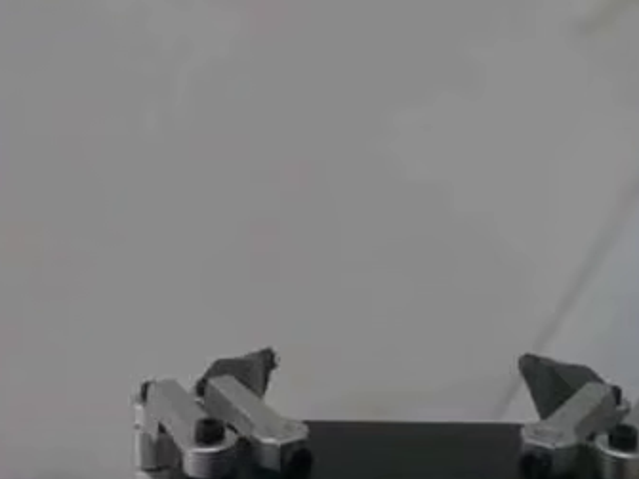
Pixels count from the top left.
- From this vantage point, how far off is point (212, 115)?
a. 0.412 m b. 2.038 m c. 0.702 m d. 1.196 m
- c. 0.702 m
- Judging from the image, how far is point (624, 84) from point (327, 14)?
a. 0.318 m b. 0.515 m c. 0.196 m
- a. 0.318 m
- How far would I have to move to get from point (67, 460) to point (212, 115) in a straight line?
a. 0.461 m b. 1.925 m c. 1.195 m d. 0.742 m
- a. 0.461 m
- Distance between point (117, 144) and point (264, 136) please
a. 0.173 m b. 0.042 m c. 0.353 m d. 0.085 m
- a. 0.173 m
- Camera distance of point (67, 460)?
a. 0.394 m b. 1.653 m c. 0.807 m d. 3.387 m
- c. 0.807 m
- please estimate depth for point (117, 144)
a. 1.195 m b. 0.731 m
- b. 0.731 m
